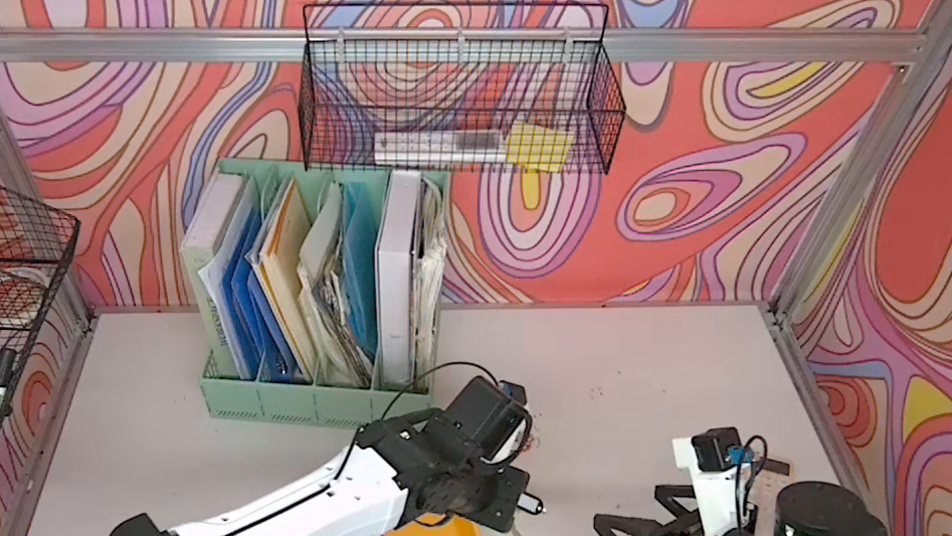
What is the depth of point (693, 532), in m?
0.619
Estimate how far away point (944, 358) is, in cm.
89.9
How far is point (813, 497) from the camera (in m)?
0.544
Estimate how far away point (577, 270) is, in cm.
121.7
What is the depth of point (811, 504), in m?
0.537
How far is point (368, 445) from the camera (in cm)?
59.0
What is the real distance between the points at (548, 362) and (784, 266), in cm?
43.5
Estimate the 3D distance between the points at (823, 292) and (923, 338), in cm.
24.8
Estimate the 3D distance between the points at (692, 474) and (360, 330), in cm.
54.8
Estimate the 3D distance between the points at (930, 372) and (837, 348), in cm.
20.7
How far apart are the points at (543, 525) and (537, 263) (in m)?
0.450
